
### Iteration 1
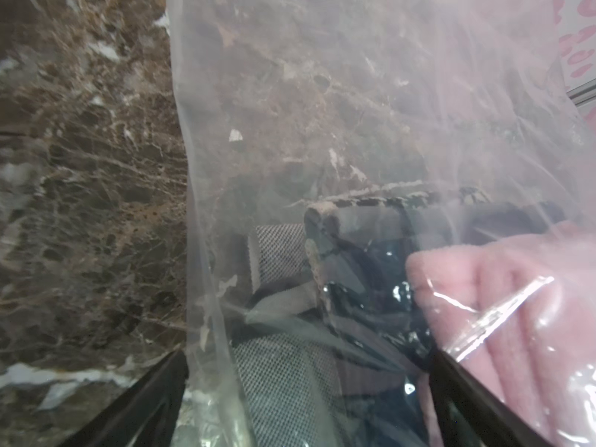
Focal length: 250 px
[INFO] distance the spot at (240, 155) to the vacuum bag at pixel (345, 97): 12.5 centimeters

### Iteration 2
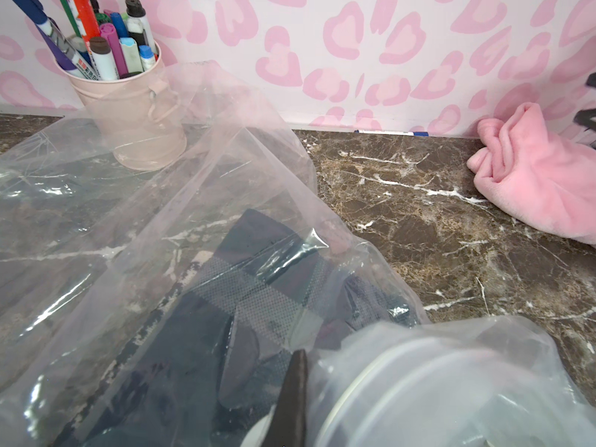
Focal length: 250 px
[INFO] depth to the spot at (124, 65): 25.1 centimeters

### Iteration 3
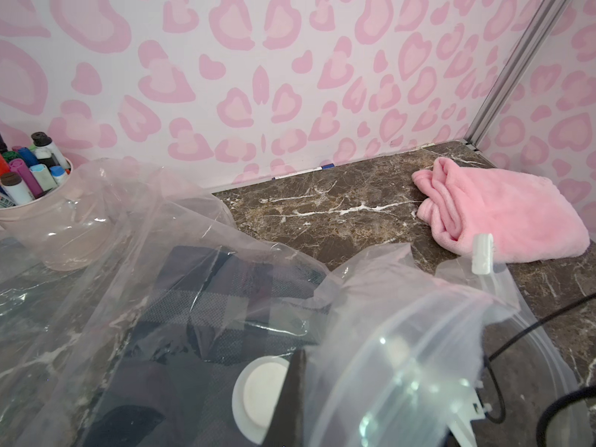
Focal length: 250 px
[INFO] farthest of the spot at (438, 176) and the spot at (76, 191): the spot at (438, 176)

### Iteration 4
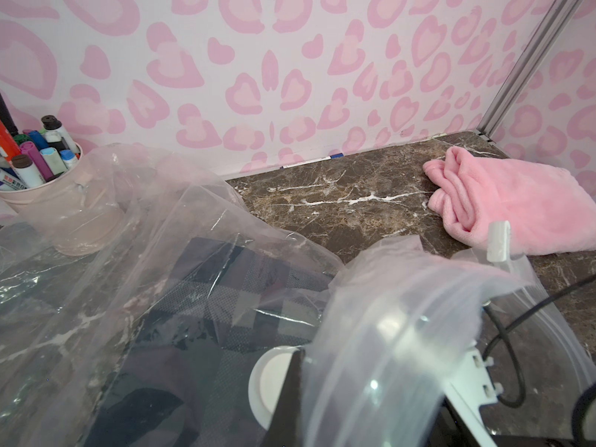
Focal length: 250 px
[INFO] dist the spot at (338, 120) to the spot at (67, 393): 54.2 centimeters
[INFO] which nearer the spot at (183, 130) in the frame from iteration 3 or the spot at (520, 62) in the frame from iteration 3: the spot at (183, 130) in the frame from iteration 3
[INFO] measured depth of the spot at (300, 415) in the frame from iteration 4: 6.7 centimeters

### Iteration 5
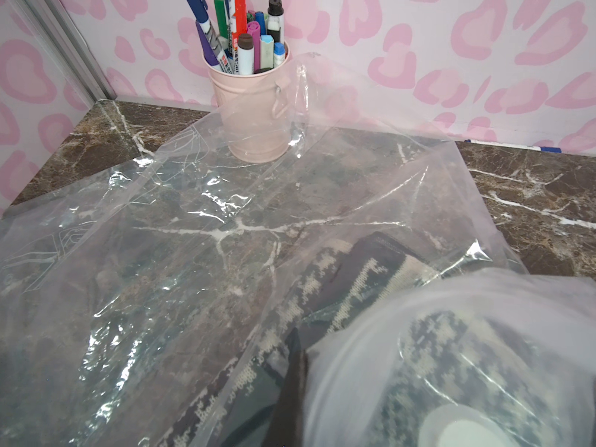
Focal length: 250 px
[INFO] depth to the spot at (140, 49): 38.7 centimeters
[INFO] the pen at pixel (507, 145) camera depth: 38.2 centimeters
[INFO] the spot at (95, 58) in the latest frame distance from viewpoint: 41.0 centimeters
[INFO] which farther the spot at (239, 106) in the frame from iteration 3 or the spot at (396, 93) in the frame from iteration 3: the spot at (396, 93) in the frame from iteration 3

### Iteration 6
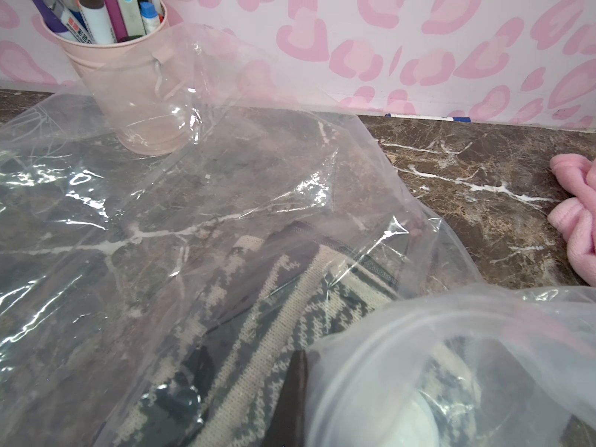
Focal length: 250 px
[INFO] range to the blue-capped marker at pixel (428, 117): 39.3 centimeters
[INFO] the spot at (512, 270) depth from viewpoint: 27.7 centimeters
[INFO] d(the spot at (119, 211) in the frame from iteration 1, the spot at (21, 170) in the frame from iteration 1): 4.3 centimeters
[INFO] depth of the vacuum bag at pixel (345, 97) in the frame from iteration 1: 23.8 centimeters
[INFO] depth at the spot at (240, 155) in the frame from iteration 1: 17.9 centimeters
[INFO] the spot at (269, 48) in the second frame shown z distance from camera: 35.3 centimeters
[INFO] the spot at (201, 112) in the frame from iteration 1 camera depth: 17.2 centimeters
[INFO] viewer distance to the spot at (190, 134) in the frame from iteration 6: 31.3 centimeters
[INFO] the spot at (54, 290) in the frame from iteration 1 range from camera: 12.3 centimeters
